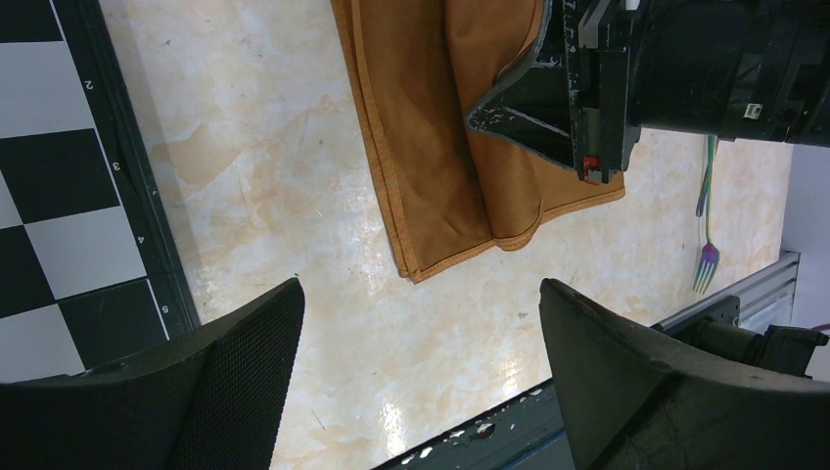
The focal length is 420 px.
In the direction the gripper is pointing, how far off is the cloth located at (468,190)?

The cloth: 15.2 cm.

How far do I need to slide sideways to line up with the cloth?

Just about 3.5 cm right.

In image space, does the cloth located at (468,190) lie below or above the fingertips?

The cloth located at (468,190) appears above the fingertips in the shot.

